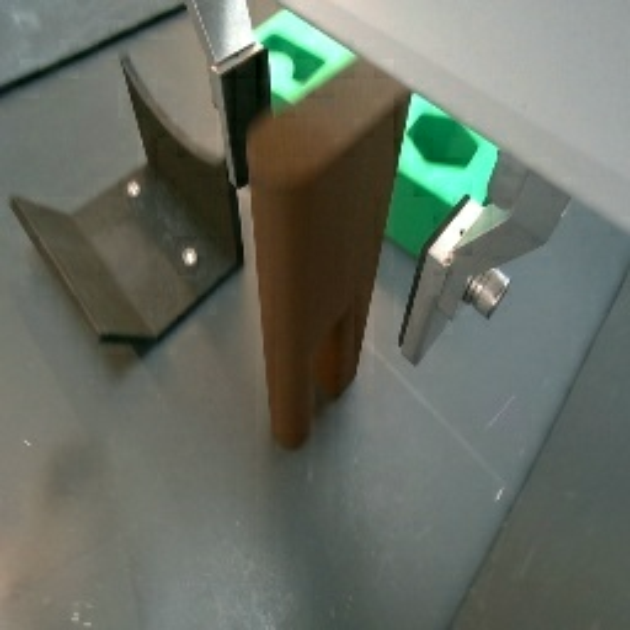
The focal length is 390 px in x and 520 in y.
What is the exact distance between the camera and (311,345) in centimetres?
16.4

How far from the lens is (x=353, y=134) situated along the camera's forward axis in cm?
11.4

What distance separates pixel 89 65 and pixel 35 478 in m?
0.33

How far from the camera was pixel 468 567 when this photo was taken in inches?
7.88

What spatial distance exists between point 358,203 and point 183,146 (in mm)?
168

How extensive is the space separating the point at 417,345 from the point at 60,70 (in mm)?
443

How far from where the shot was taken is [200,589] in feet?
0.63

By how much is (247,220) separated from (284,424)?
14.8 centimetres

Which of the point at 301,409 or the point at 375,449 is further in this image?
the point at 375,449

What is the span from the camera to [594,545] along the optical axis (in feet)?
0.56

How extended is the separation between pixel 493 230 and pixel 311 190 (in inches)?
1.91

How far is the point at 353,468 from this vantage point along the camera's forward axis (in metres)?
0.22

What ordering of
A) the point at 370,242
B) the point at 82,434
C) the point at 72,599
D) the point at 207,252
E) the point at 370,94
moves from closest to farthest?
the point at 370,94 < the point at 370,242 < the point at 72,599 < the point at 82,434 < the point at 207,252

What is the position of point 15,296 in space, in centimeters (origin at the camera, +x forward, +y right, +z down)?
(26.7, -20.5, -1.0)

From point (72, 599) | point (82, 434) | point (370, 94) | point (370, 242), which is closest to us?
point (370, 94)

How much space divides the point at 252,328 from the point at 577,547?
19.8 cm

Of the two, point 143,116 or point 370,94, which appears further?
point 143,116

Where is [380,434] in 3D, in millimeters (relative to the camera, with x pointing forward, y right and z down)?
(231, 44, 54)

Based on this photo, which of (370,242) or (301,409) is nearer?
(370,242)

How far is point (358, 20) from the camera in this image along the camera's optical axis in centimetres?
8.3

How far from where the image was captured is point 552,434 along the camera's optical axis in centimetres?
22.4

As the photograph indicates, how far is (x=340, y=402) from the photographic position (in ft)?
0.79

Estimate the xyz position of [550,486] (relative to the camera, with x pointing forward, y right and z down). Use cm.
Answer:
(20.2, 12.9, 6.8)
